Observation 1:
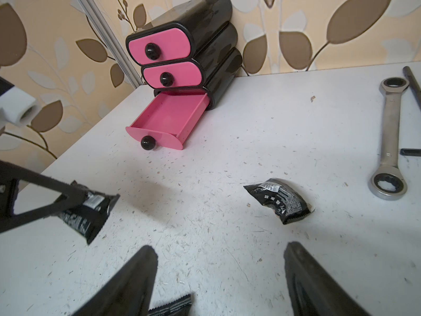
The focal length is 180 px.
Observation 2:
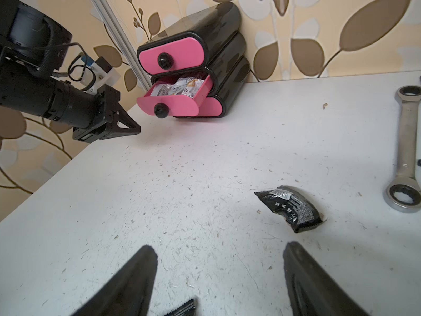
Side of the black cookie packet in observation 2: right.
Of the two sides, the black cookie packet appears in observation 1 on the right.
